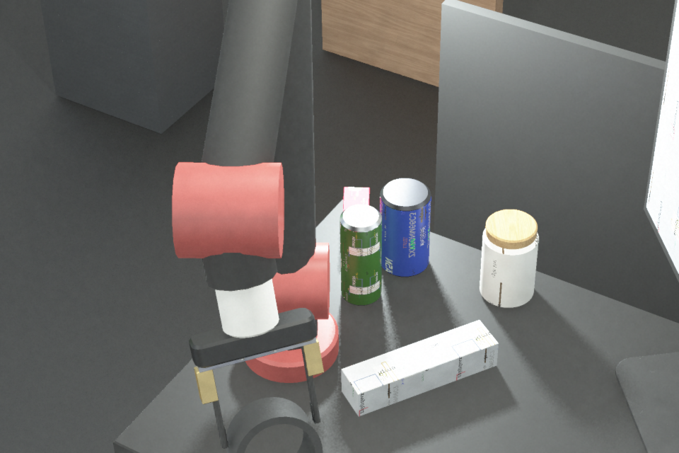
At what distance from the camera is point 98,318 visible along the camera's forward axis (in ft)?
9.720

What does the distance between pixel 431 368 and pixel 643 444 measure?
0.264m

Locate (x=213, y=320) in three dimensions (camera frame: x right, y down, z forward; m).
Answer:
(-0.250, 0.186, 2.953)

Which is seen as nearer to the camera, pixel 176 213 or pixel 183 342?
pixel 176 213

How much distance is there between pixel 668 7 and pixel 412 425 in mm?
2309

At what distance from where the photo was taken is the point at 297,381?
1.834 m

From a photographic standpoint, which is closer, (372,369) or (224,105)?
(224,105)

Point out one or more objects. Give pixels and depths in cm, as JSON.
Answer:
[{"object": "jar", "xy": [508, 258], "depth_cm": 187.6}, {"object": "can", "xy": [361, 255], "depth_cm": 188.3}]

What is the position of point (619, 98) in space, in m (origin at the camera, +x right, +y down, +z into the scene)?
(0.404, -0.184, 2.151)

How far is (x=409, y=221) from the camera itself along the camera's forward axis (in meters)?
1.920

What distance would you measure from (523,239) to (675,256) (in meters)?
0.187

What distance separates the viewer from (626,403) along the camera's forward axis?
1.804m

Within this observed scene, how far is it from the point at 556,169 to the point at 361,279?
511 millimetres

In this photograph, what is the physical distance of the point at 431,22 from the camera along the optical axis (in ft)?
11.321

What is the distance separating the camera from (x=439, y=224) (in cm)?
249.2

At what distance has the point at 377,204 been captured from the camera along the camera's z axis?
3222 millimetres

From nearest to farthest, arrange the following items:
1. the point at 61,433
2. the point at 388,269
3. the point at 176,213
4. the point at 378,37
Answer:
the point at 176,213, the point at 388,269, the point at 61,433, the point at 378,37

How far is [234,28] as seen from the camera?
1504mm
